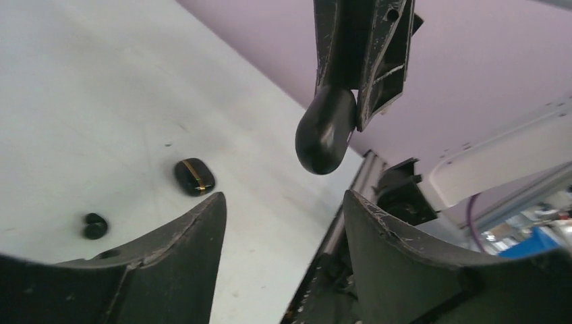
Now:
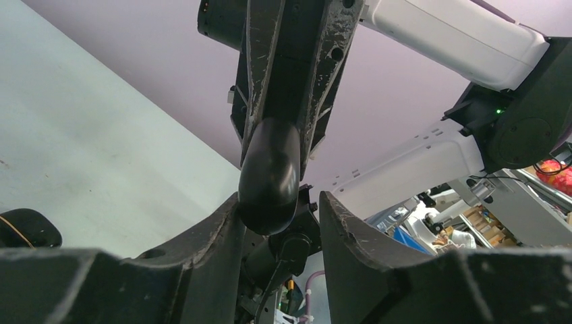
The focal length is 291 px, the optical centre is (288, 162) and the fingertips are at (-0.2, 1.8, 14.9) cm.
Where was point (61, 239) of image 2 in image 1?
[214, 183]
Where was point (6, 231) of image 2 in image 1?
[186, 171]
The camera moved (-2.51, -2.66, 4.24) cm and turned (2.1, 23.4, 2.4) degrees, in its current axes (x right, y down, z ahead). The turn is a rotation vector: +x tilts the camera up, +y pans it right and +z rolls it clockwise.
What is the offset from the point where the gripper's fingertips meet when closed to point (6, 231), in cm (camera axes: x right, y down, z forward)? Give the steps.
In image 1: (186, 171)
Lens distortion: small
With the camera's turn undone = (186, 171) rotated by (-2.1, -23.4, -2.4) degrees = (20, 194)
Shift in y = 194 - 231 = -37 px
Pixels from centre = 194 - 162 = 32 px
Depth = (focal length * move down - pixels from centre * move ahead) / shift = (291 * (-2.66) - 32 * 4.24) / (-37) = (-774.06 - 135.68) / (-37) = -909.74 / (-37) = 24.6 cm
Right of the camera: about -24.1 cm
Down from the camera: about 5.9 cm
From the fingertips = (right, down, depth) - fingertips = (-24.1, 5.9, 24.6) - (-0.2, 1.8, 14.9) = (-23.9, 4.1, 9.7) cm
Between the fingers? no
